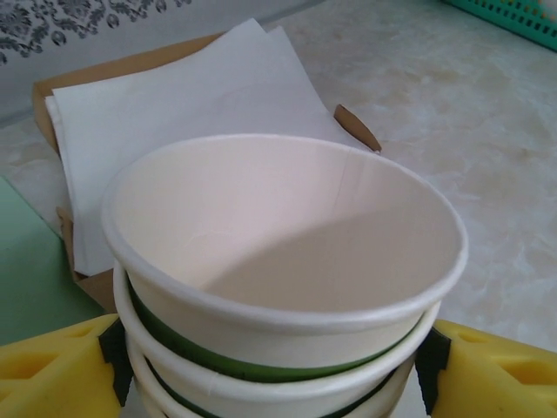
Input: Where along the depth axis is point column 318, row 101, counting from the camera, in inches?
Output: around 11.2 inches
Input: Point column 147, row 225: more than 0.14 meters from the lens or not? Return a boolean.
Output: false
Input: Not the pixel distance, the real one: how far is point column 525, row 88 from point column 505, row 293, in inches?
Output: around 10.4 inches
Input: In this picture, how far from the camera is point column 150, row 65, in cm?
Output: around 32.0 centimeters
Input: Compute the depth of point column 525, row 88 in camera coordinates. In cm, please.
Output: around 37.3 centimeters
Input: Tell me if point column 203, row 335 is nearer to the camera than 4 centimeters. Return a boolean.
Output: false
